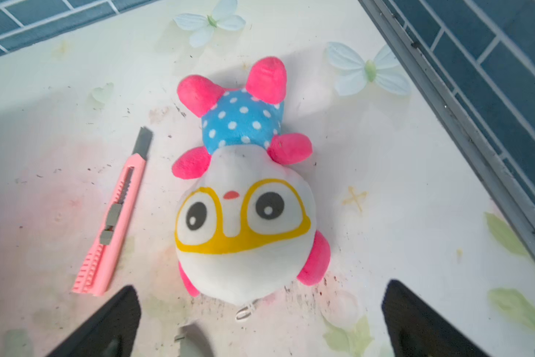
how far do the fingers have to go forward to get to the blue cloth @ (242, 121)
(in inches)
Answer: 6.2 in
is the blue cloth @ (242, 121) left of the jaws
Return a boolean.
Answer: true
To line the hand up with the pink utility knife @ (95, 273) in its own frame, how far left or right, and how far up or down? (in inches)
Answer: left: 6.4 in; down: 5.0 in
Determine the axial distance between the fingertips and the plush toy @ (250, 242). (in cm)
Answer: 6.7 cm
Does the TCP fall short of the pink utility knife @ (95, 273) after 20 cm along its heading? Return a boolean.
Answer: false
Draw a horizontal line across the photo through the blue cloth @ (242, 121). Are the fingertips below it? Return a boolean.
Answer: true
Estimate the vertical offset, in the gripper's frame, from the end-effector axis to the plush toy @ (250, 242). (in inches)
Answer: down: 1.6 in
